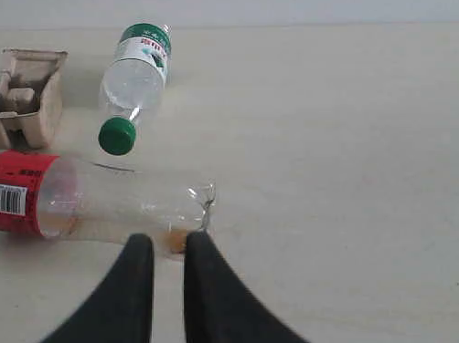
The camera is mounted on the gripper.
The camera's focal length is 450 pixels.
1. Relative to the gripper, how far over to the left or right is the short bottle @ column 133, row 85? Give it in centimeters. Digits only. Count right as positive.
-3.2
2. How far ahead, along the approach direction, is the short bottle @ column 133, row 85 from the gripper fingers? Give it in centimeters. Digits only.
34.0
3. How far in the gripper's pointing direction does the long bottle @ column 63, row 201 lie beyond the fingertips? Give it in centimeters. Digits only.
21.2
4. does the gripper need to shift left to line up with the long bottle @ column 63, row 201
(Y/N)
Y
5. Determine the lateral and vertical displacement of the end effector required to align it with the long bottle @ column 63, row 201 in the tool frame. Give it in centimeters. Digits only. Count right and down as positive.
-8.0, 9.1
